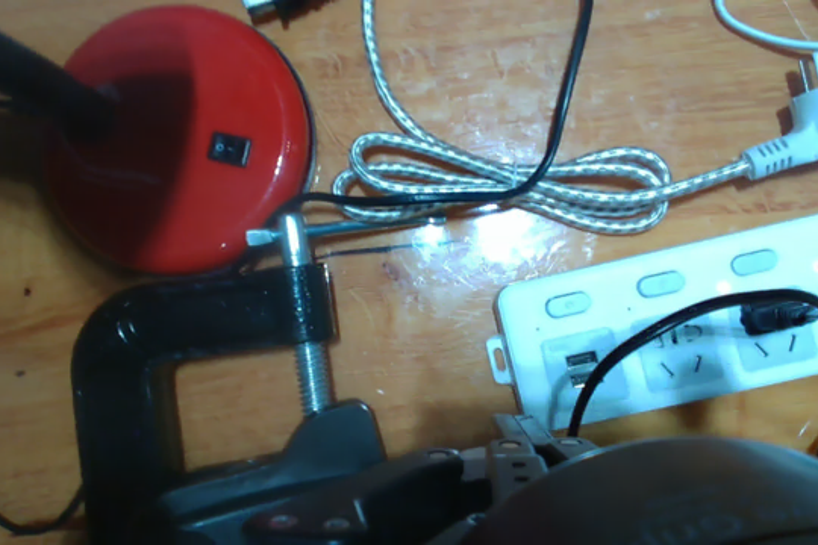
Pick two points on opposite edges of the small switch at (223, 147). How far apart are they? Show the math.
True size ≈ 2.0 cm
Edge pixels: (210, 144), (248, 153)
Size in pixels = sqrt((248 - 210)^2 + (153 - 144)^2) = 39 px
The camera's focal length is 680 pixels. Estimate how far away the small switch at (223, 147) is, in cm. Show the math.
Depth = focal length * true size / size in pixels = 680 * 2.0 / 39 = 34.9 cm
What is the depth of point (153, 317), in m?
0.336
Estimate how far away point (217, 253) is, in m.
0.343
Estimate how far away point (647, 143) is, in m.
0.347
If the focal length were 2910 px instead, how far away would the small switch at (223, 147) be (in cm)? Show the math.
Depth = focal length * true size / size in pixels = 2910 * 2.0 / 39 = 149.2 cm
